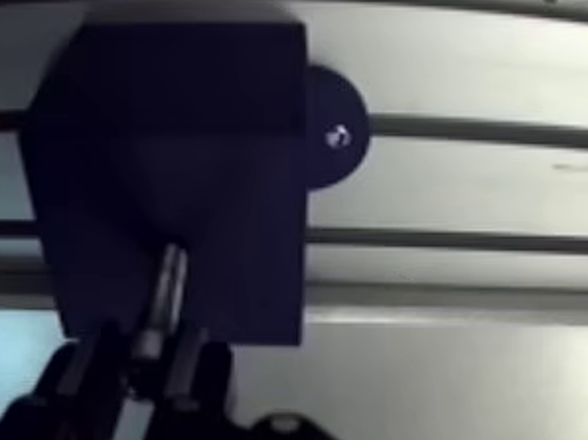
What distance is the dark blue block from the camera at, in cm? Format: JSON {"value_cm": 18.4}
